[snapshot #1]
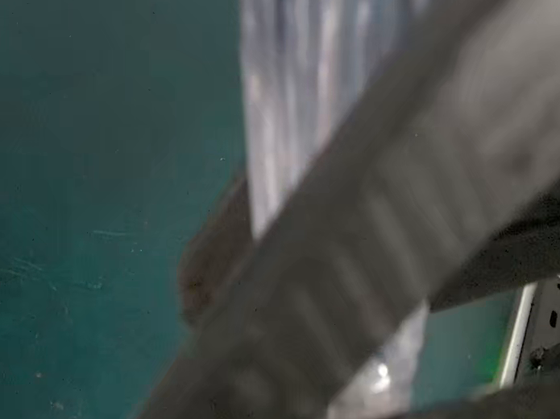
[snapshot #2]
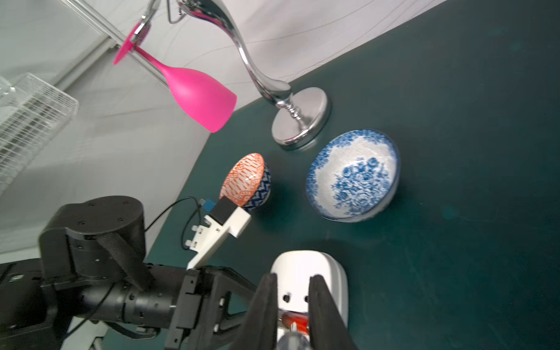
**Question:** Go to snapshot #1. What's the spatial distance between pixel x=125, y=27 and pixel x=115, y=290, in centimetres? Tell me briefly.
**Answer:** 18.5 centimetres

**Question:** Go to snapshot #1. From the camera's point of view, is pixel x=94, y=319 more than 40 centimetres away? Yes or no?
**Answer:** No.

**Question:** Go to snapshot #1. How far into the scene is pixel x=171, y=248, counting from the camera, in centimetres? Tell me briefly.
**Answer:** I'd estimate 31.2 centimetres.

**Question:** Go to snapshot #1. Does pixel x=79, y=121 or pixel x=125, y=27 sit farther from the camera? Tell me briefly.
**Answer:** Pixel x=125, y=27 is more distant.

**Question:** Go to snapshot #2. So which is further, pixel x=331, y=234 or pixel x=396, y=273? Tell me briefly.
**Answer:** Pixel x=331, y=234, I'd say.

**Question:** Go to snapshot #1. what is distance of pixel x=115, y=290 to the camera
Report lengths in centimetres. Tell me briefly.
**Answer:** That's 28.7 centimetres.

